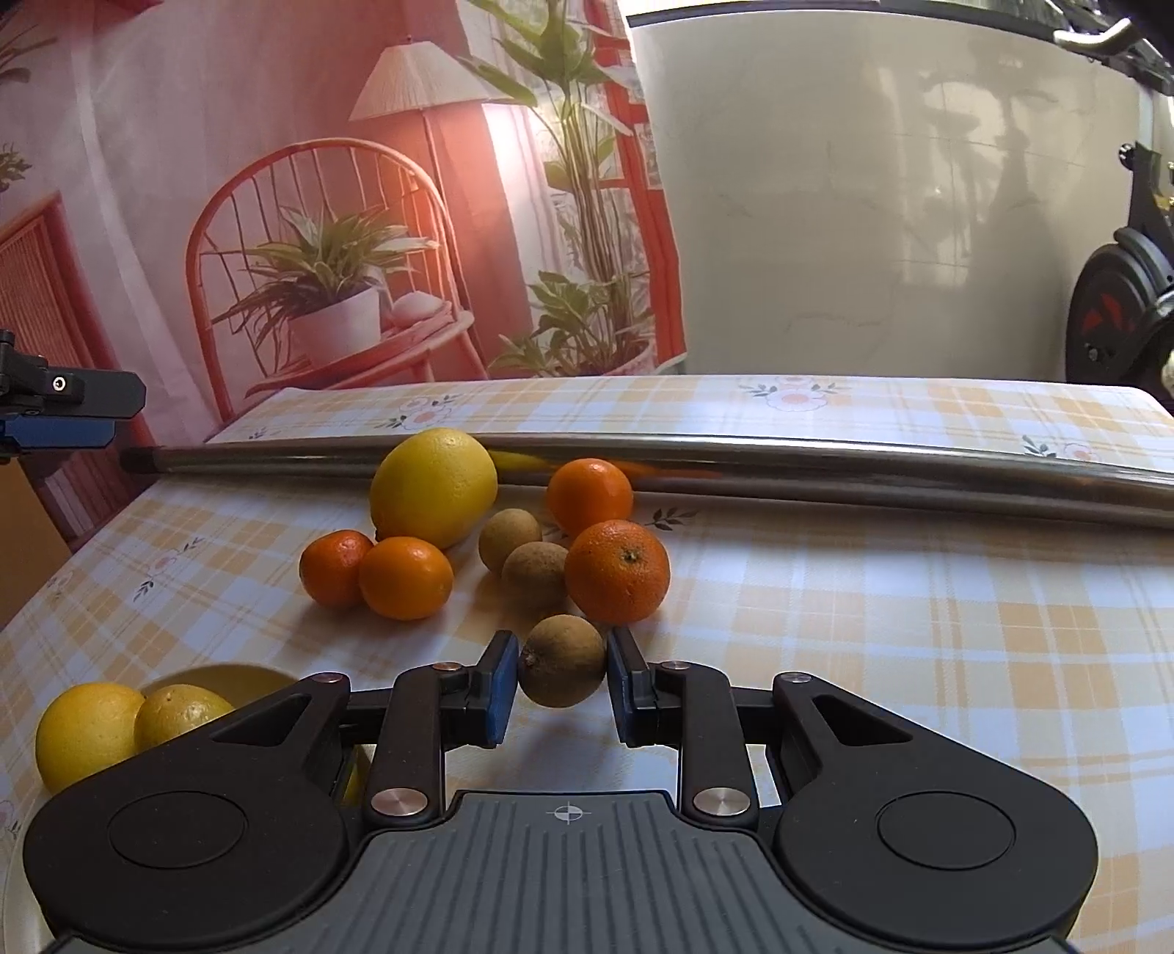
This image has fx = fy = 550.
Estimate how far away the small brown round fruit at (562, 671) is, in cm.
13.8
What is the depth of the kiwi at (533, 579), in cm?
20.8
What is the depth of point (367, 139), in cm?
62.0
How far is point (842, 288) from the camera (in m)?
1.070
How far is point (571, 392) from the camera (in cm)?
39.2
